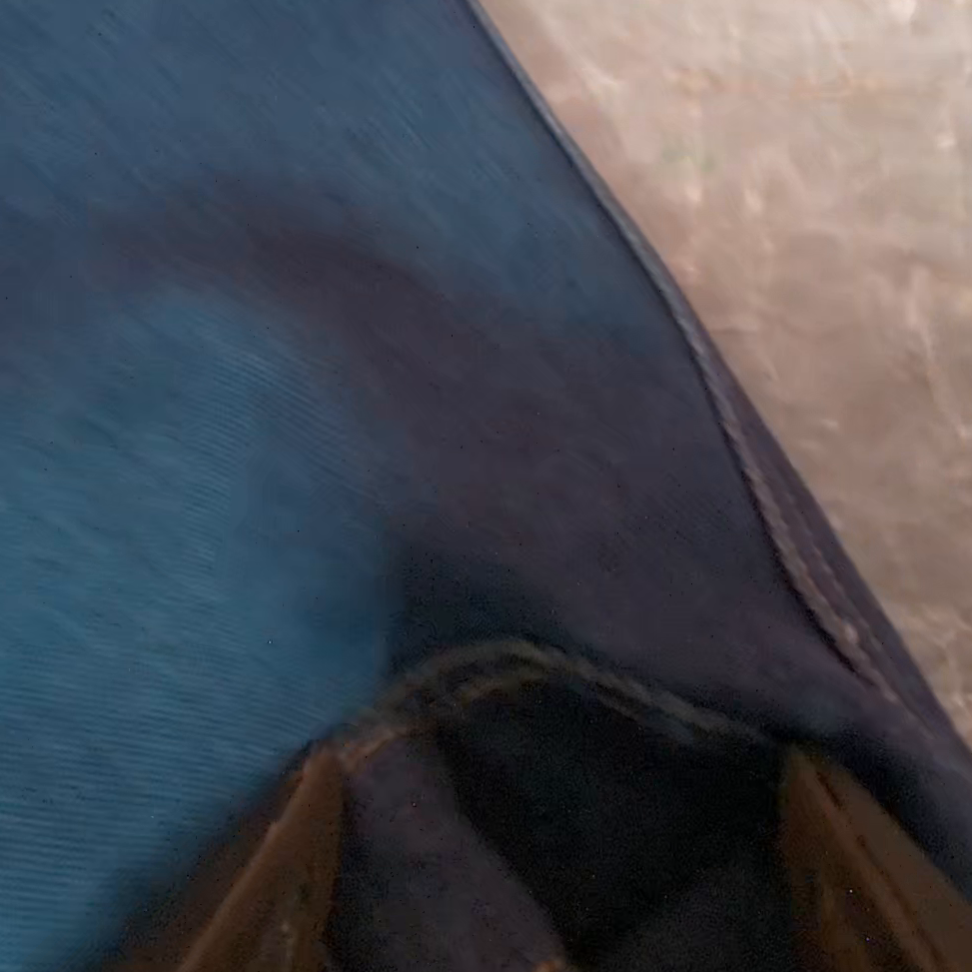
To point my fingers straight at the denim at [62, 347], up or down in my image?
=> up
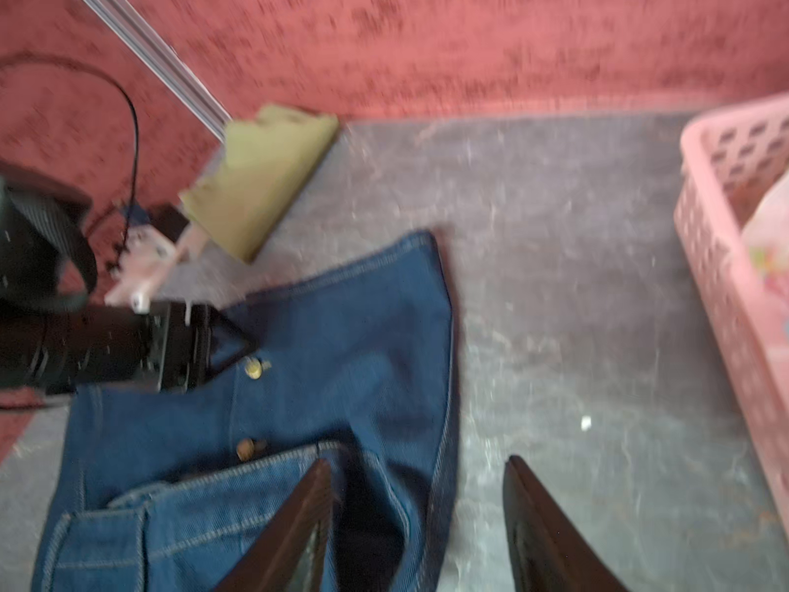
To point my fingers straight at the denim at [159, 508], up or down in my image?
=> down
